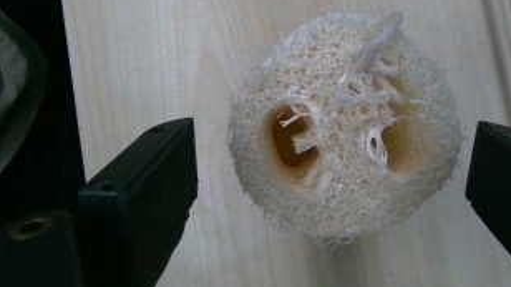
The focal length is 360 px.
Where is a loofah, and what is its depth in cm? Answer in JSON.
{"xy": [344, 126], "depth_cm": 9.5}
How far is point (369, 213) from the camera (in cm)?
9.6
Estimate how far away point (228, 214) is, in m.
0.173
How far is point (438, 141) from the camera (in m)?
0.092
